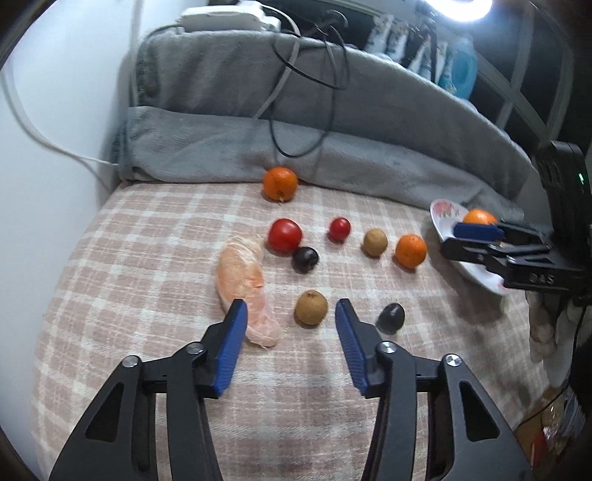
<question>Which way would a fan aimed from the peeled pomelo segment at the dark fruit near (x=390, y=318) push the air, right or left as seen by the camera?</question>
<answer>right</answer>
<question>If this photo were mirrored horizontally, which would appear on the left, the peeled pomelo segment or the dark fruit near (x=390, y=318)?</question>
<answer>the dark fruit</answer>
